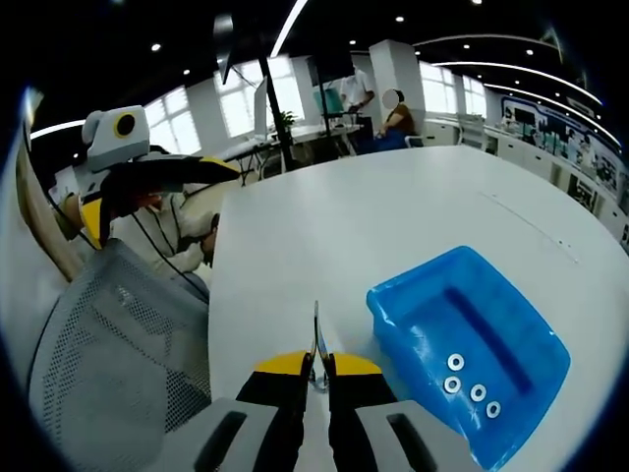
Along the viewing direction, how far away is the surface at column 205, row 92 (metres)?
Looks like 2.62 metres.
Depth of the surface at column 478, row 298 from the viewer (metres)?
Looks like 0.15 metres.
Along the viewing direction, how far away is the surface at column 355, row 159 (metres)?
It's 0.64 metres away.
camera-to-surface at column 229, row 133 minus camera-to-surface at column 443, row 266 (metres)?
The surface at column 229, row 133 sits 3.07 metres further back.
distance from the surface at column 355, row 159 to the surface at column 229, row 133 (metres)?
Straight line: 3.70 metres.
